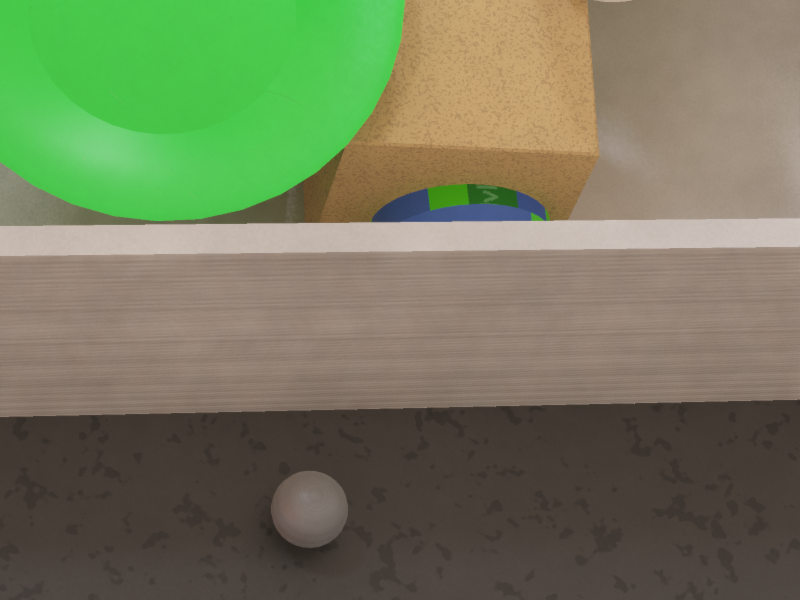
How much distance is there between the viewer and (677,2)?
3.953 ft

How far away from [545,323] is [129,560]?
156 mm

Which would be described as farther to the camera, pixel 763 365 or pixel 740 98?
pixel 740 98

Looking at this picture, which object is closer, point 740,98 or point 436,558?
point 436,558

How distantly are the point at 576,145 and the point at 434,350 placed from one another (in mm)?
81

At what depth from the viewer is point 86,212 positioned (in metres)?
1.124

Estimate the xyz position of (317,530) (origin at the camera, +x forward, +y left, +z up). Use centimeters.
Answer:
(107.1, 2.7, -7.5)

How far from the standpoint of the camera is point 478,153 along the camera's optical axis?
42.01 inches

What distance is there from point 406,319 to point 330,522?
2.87 inches

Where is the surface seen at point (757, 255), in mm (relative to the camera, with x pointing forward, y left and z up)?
(1035, -112, 14)

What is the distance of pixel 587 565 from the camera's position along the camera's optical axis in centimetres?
110.5

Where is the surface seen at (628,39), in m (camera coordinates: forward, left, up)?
(1.194, -0.082, 0.094)

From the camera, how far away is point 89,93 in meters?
1.059

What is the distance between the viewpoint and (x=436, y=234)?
3.318 ft

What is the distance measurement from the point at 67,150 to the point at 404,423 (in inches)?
6.13

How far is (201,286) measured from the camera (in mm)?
1015

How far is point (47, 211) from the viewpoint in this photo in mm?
1122

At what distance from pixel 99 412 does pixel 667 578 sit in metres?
0.198

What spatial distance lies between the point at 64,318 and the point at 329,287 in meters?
0.083

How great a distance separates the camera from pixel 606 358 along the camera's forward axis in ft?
3.598
